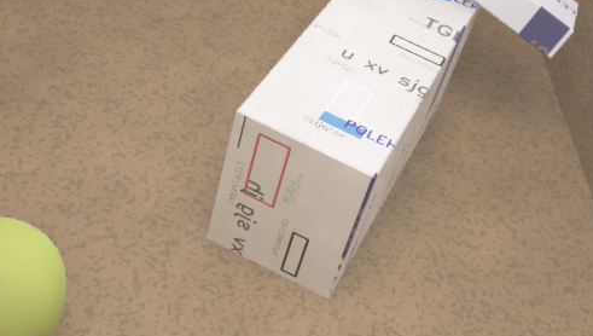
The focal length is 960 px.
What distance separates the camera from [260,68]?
0.60 metres

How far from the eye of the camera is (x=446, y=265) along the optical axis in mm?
514

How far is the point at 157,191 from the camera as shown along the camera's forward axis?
50.8 centimetres

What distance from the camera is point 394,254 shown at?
512 millimetres

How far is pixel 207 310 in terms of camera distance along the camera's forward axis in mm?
462

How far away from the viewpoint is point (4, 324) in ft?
1.25

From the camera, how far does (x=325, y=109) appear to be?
1.456 feet

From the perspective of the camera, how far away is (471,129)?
1.966ft

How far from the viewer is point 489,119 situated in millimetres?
611
